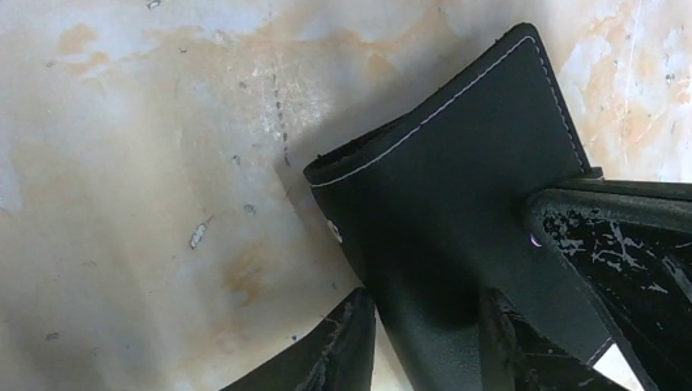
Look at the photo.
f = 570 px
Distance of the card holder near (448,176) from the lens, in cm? I'd say 13.7 cm.
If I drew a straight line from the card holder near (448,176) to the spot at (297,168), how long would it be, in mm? Roughly 37 mm.
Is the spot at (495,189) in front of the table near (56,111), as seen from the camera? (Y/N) N.
